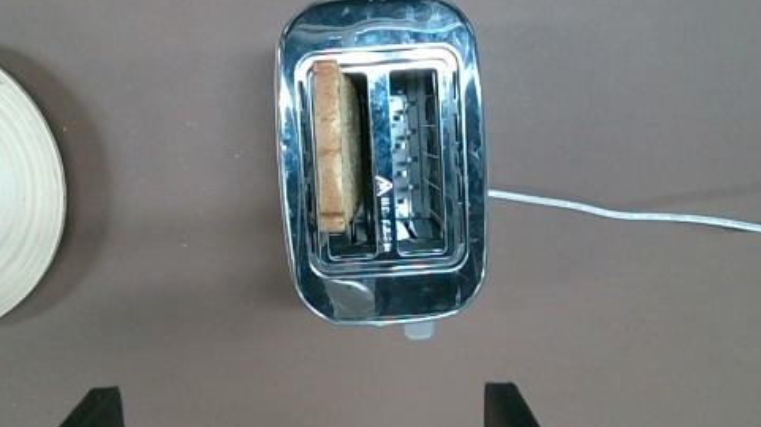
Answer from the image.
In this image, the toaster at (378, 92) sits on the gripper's right.
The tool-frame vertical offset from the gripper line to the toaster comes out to 8.5 cm up.
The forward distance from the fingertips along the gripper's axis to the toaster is 29.9 cm.
